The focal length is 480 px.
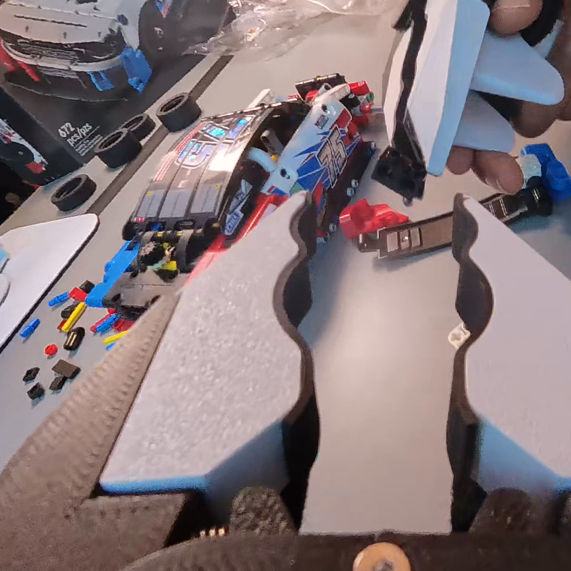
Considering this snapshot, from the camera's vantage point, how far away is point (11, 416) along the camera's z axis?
355 millimetres

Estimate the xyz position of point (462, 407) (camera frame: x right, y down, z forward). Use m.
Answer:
(0.027, 0.018, 0.070)

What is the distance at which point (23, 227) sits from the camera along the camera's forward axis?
0.563 metres

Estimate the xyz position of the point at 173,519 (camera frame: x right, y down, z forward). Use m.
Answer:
(-0.012, 0.028, 0.065)

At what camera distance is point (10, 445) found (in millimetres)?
336

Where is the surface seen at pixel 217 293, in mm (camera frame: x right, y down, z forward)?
(-11, 1, 99)

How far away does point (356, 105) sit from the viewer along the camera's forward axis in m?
0.349

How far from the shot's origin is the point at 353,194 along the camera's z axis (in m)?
0.314

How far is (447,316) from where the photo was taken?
21.9cm

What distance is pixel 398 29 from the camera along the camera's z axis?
22.5 centimetres

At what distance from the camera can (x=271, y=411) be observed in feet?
0.246

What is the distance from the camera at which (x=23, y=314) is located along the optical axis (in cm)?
43.2
